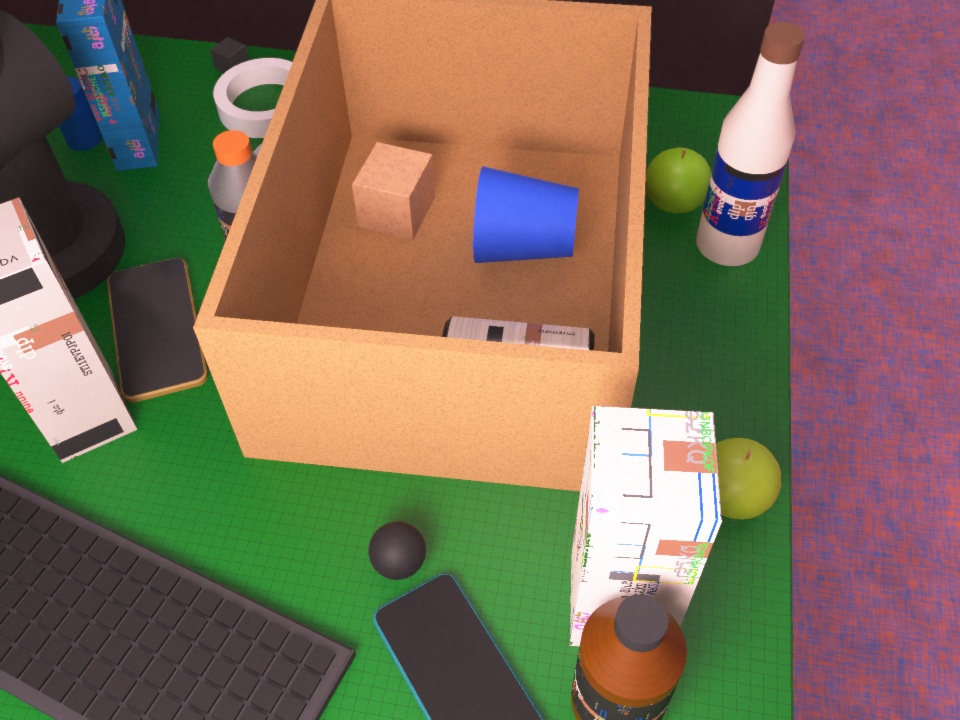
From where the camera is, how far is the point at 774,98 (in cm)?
78.9

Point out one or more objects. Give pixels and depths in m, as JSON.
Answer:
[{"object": "box", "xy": [644, 509], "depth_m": 0.551}, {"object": "ball", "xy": [397, 550], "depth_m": 0.715}]

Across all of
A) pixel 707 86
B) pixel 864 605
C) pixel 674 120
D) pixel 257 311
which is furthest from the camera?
pixel 707 86

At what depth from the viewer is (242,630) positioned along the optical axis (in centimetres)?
70.6

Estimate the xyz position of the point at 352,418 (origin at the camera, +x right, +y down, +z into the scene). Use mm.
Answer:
(-95, 44, 742)

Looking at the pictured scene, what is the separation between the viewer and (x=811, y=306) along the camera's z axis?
170.4cm

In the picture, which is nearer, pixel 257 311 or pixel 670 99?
pixel 257 311

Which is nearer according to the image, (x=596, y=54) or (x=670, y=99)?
(x=596, y=54)

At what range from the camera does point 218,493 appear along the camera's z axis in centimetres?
79.1

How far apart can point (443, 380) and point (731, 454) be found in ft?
0.743

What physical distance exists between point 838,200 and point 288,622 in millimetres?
1480

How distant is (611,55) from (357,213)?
10.94 inches

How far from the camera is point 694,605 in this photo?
2.396ft

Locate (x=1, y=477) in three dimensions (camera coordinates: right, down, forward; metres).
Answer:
(-0.378, 0.093, 0.786)

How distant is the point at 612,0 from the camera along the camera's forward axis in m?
1.412

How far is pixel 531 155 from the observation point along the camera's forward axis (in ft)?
3.332

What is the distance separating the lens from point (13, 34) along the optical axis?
0.778m
